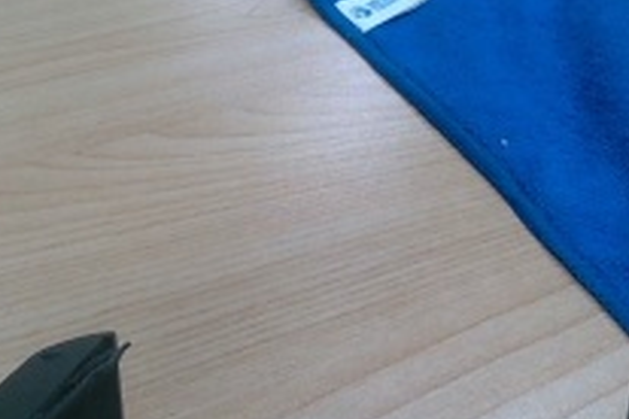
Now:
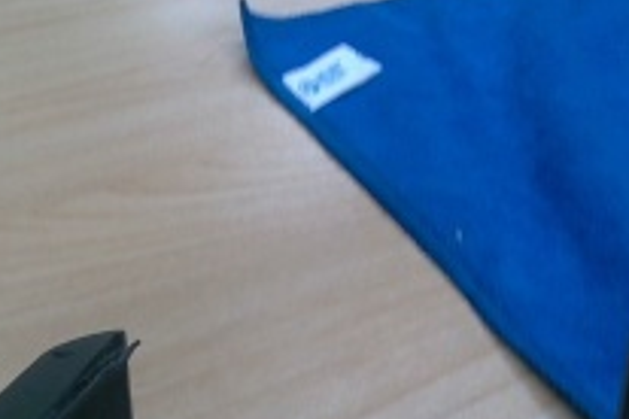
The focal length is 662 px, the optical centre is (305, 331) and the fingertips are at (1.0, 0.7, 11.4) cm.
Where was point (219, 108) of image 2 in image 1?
[266, 57]
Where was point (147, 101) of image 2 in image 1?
[194, 49]
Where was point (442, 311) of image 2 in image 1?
[491, 257]
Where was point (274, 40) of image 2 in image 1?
out of view
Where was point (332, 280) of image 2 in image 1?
[377, 223]
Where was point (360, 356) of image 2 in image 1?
[403, 297]
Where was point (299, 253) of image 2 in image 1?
[344, 196]
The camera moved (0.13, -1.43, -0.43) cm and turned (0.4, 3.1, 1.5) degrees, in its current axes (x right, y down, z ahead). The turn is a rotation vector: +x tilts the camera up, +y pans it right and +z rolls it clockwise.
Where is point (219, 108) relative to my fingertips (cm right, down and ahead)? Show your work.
Match in image 1: (266, 57)
Lens distortion: small
Corrected for the turn = (266, 57) rotated by (-0.4, -3.1, -1.5) degrees = (223, 63)
Disparity in y = 63 - 108 = -45 px
Pixels from centre = 63 - 331 = -268 px
Depth = (focal length * move down - pixels from centre * move ahead) / disparity = (662 * (-1.43) - (-268) * (-0.43)) / (-45) = (-946.66 - 115.24) / (-45) = -1061.9 / (-45) = 23.6 cm
Right of the camera = (x - centre x) * depth / focal length = (219 - 305) * 23.6 / 662 = -3.1 cm
Down from the camera = (y - centre y) * depth / focal length = (108 - 331) * 23.6 / 662 = -7.9 cm
Offset = (right, down, depth) - fingertips = (-3.1, -7.9, 23.6) - (1.0, 0.7, 11.4) = (-4.1, -8.6, 12.2) cm
Is that point where the fingertips would close? no
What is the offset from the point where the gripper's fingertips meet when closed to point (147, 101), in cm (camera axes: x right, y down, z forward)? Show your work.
Match in image 1: (194, 49)
Lens distortion: small
Corrected for the turn = (194, 49) rotated by (-0.4, -3.1, -1.5) degrees = (150, 55)
Disparity in y = 55 - 101 = -46 px
Pixels from centre = 55 - 331 = -276 px
Depth = (focal length * move down - pixels from centre * move ahead) / disparity = (662 * (-1.43) - (-276) * (-0.43)) / (-46) = (-946.66 - 118.68) / (-46) = -1065.34 / (-46) = 23.2 cm
Right of the camera = (x - centre x) * depth / focal length = (147 - 305) * 23.2 / 662 = -5.5 cm
Down from the camera = (y - centre y) * depth / focal length = (101 - 331) * 23.2 / 662 = -8.1 cm
Offset = (right, down, depth) - fingertips = (-5.5, -8.1, 23.2) - (1.0, 0.7, 11.4) = (-6.5, -8.8, 11.8) cm
Is that point where the fingertips would close? no
